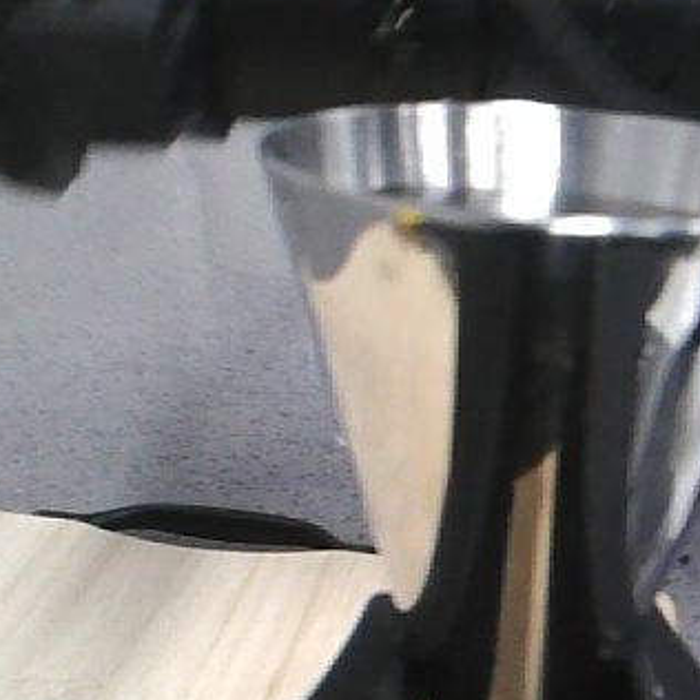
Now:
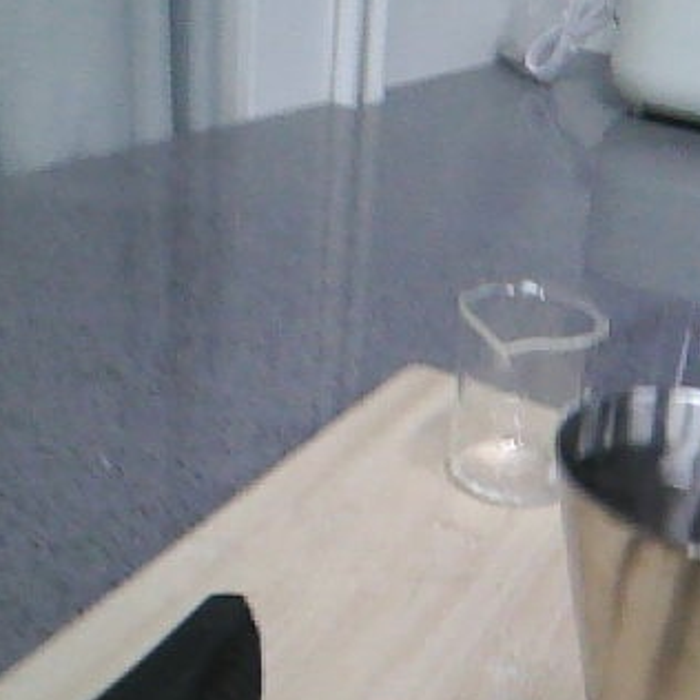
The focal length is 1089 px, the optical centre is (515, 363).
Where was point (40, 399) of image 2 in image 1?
out of view
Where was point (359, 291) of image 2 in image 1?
out of view
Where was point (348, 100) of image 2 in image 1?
out of view
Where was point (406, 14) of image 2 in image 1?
out of view
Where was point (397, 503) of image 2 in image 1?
out of view
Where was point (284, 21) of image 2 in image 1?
out of view
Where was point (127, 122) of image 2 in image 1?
out of view
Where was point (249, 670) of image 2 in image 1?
on the gripper
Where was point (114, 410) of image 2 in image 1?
out of view
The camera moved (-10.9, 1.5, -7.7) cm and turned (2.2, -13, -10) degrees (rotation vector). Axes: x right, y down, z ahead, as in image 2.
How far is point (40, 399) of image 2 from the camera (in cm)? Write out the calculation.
Match in image 1: out of view, so can't triangulate
Estimated depth ≈ 42.5 cm
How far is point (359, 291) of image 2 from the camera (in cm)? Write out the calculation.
Match in image 1: out of view, so can't triangulate
Estimated depth ≈ 57.1 cm
